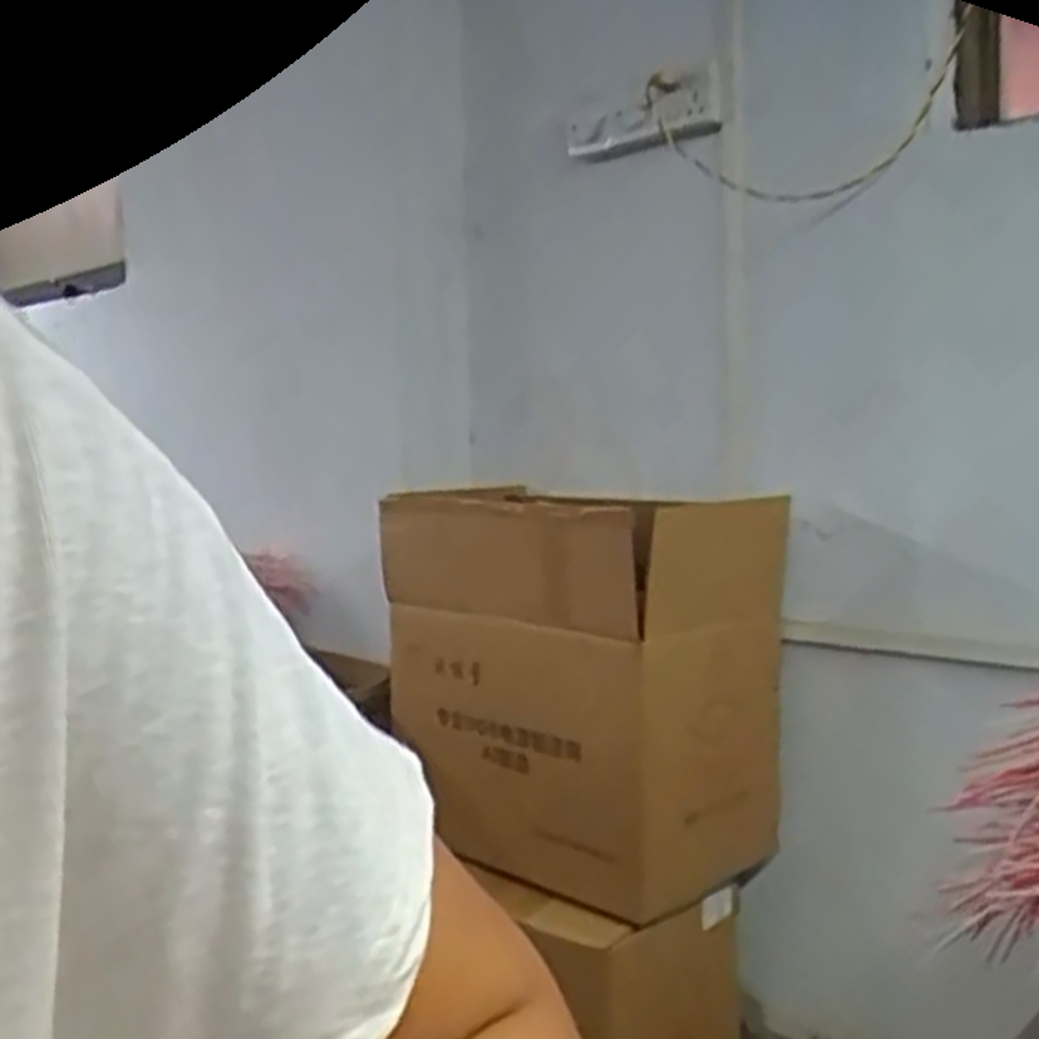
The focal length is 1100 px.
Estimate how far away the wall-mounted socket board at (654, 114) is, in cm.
163.0
